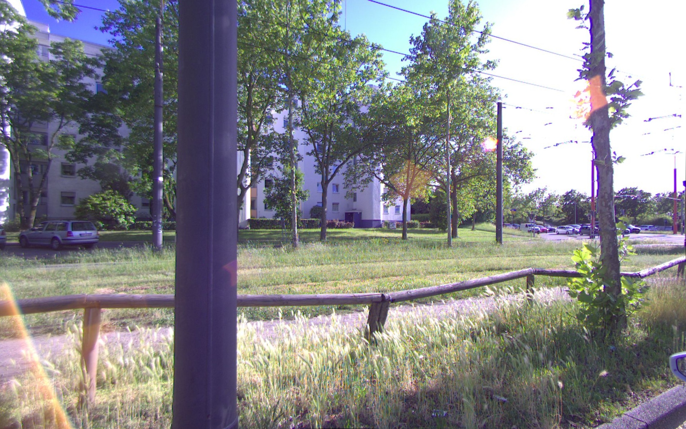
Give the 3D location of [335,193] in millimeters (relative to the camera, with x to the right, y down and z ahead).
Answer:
(-1528, -3337, 53144)

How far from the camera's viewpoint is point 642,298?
5.05 m

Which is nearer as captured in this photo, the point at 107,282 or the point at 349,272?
the point at 107,282

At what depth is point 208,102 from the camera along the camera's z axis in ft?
6.04

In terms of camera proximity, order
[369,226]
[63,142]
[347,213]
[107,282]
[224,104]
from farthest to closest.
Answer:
1. [347,213]
2. [369,226]
3. [63,142]
4. [107,282]
5. [224,104]

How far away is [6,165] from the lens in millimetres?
30044

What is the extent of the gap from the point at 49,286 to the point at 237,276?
3.34m

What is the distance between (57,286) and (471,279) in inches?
319

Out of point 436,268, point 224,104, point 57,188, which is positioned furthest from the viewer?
point 57,188

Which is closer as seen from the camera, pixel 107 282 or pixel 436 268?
pixel 107 282

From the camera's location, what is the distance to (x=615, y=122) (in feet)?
14.6

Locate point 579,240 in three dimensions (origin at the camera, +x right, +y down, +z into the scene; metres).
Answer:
(2.87, 0.27, 4.32)

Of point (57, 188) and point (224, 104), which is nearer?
point (224, 104)

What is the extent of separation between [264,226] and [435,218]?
978 inches

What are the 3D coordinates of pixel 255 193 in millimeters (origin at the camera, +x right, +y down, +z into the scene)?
(-11712, -2925, 45955)

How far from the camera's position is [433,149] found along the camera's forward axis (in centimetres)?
3008

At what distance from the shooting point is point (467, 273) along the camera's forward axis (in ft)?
29.8

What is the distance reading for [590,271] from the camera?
4393 millimetres

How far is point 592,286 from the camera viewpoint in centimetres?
443

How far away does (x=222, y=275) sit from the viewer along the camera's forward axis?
7964 mm

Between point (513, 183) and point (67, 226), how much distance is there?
3471cm

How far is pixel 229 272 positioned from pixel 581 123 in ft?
23.4

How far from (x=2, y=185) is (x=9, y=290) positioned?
1287 inches
